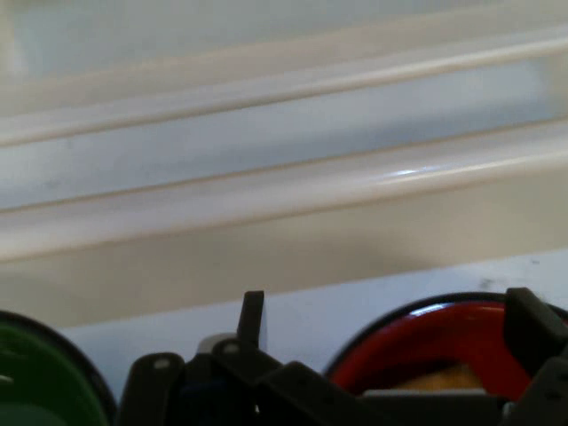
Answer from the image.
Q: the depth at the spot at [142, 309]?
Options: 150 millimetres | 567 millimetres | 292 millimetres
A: 292 millimetres
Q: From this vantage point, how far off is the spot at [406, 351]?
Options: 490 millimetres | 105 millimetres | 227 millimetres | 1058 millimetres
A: 227 millimetres
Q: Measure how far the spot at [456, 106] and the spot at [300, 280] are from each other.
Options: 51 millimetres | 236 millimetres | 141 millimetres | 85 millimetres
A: 141 millimetres
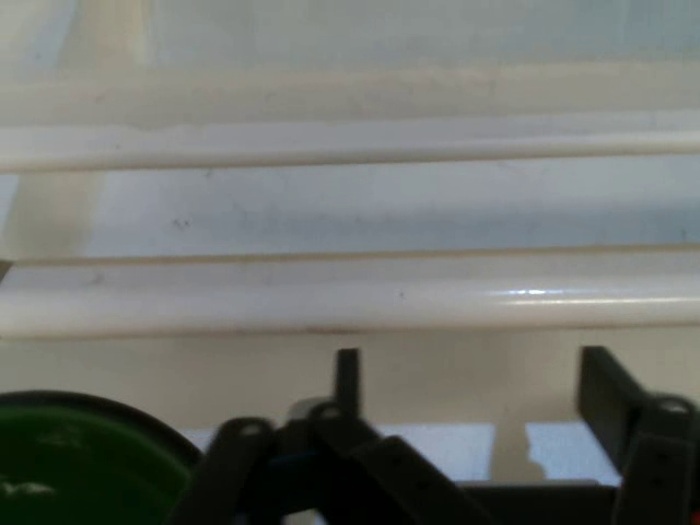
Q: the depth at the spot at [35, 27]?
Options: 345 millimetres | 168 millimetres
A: 345 millimetres
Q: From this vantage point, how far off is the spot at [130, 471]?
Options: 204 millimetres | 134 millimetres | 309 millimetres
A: 204 millimetres
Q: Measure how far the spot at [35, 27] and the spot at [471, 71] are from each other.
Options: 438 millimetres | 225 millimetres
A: 225 millimetres
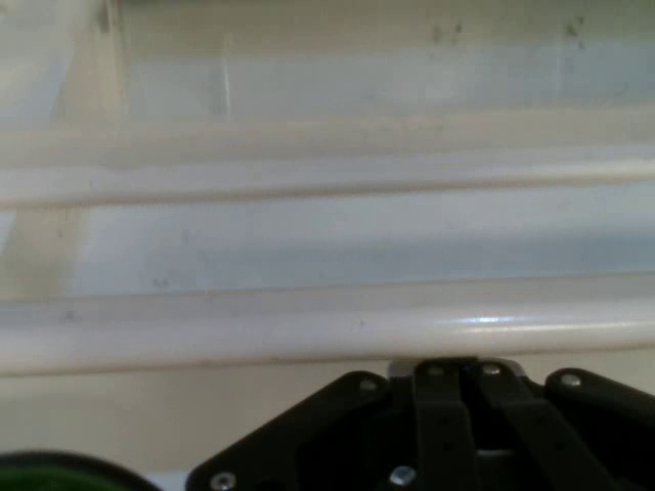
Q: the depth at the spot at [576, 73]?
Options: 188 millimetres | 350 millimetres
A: 350 millimetres
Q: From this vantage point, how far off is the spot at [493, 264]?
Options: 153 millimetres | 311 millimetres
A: 311 millimetres
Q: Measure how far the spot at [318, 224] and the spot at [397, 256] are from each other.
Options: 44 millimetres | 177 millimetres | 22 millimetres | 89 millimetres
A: 44 millimetres
